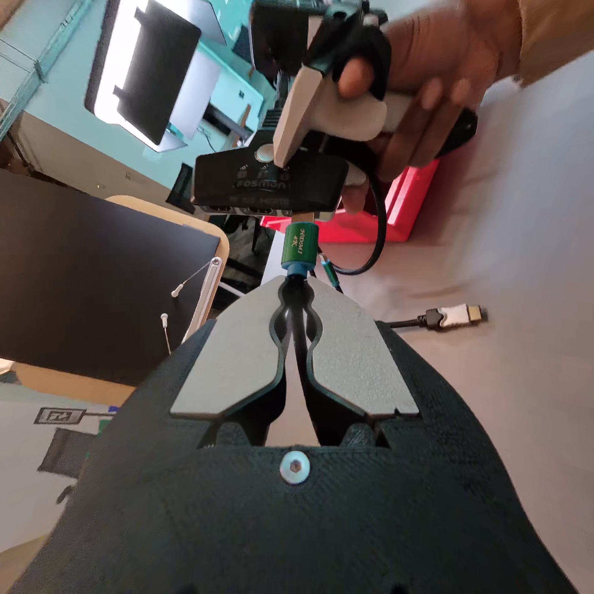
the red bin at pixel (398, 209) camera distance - 290 mm
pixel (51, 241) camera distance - 411 mm
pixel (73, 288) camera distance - 403 mm
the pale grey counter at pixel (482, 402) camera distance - 210 mm
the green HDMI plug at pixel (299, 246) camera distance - 127 mm
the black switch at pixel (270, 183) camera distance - 148 mm
